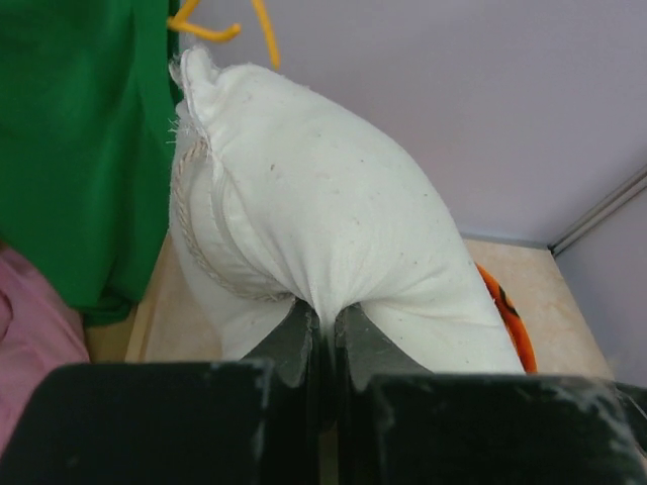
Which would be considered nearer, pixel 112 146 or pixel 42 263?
pixel 112 146

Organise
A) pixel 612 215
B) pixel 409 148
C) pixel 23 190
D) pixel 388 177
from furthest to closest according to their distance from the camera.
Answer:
1. pixel 612 215
2. pixel 409 148
3. pixel 23 190
4. pixel 388 177

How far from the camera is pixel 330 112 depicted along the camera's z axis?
13.6cm

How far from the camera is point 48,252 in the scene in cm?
42.1

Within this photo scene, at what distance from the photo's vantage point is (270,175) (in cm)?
12.3

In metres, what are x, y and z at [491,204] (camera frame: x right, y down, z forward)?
(0.352, -0.083, 0.848)

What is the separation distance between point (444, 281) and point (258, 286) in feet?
0.203

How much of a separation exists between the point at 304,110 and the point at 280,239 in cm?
4.9

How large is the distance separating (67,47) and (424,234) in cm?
30.5

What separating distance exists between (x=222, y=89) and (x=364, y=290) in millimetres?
85

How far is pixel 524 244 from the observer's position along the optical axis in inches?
37.46

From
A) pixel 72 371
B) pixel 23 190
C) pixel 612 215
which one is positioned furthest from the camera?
pixel 612 215

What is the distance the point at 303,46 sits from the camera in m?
0.542

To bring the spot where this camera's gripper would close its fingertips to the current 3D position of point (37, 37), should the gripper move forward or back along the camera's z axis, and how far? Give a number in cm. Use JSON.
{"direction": "forward", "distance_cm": 13.3}

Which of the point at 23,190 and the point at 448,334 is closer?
the point at 448,334

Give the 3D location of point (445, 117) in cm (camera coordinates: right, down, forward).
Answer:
(19.5, -21.0, 65.7)

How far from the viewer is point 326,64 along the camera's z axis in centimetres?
56.5

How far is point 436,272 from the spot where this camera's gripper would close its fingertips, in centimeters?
4.0

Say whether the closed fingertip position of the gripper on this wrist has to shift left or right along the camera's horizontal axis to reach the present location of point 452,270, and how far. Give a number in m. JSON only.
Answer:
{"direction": "right", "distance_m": 0.041}

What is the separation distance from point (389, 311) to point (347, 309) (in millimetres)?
21

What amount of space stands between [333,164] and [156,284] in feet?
1.634

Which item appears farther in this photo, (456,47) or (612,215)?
(612,215)

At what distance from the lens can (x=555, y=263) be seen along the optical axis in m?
0.936

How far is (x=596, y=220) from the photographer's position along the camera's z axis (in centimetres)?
88.9

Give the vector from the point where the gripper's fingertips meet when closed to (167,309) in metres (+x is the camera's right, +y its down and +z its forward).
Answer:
(-0.235, 0.078, 0.422)

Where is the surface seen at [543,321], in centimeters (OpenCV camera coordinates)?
(44.1, 16.2, 80.5)

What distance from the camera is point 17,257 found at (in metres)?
0.483
